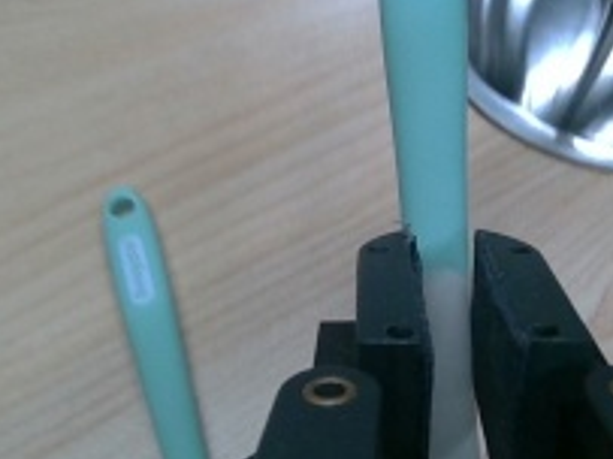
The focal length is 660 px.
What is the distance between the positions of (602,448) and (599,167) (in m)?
0.178

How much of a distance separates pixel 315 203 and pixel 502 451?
145 millimetres

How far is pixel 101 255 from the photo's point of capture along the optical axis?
0.212 meters

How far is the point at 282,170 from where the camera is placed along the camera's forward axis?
226 millimetres

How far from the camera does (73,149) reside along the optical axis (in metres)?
0.235

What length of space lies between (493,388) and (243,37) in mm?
208

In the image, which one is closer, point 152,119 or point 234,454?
point 234,454

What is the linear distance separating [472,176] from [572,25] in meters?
0.080

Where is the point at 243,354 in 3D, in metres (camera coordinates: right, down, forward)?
(-0.018, 0.036, 0.191)

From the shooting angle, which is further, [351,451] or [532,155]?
[532,155]

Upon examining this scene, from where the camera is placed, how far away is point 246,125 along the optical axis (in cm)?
23.7

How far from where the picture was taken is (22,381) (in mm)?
191

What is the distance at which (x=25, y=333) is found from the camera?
19.8 cm

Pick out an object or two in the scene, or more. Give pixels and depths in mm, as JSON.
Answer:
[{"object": "teal-handled utensil", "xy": [424, 70], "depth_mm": 102}]

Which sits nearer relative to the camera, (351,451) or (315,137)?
(351,451)

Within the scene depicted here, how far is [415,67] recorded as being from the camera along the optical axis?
102 mm

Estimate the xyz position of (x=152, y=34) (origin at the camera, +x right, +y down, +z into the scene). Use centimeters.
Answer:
(-5.9, -7.5, 26.4)

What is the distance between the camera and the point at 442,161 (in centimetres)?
10.0
